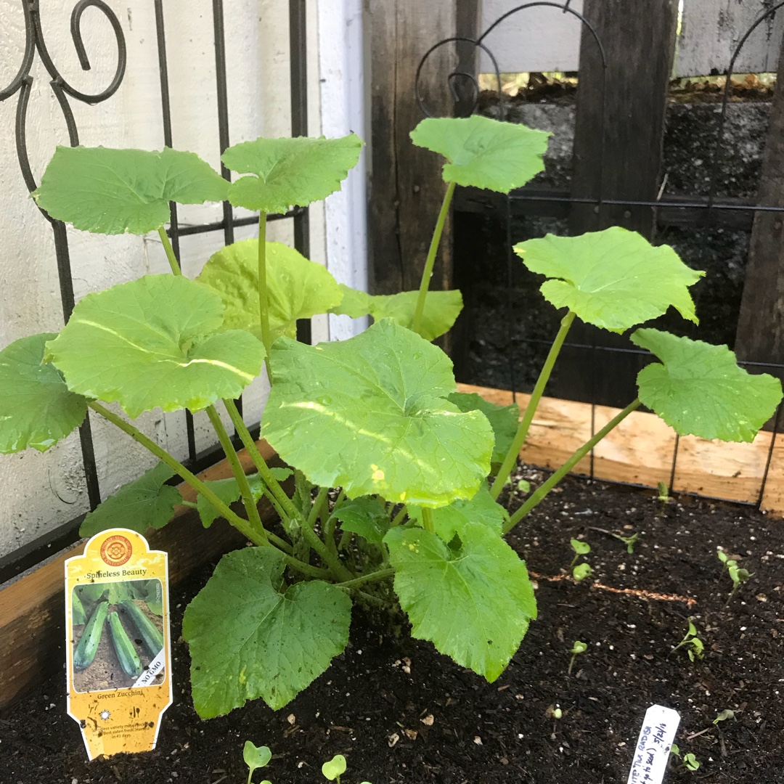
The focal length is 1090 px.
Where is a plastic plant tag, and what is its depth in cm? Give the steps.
Position in the image: (117, 641)
Endpoints: (117, 528), (118, 753)
Apparent size = √((118 − 117)² + (753 − 528)²) = 225 px
Physical size ≈ 12.7 cm
Distance from the camera = focal length × physical size ÷ apparent size = 1090 × 12.7 ÷ 225 = 61.5 cm
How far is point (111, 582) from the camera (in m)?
0.615
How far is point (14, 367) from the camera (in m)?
0.599
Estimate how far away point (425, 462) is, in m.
0.516
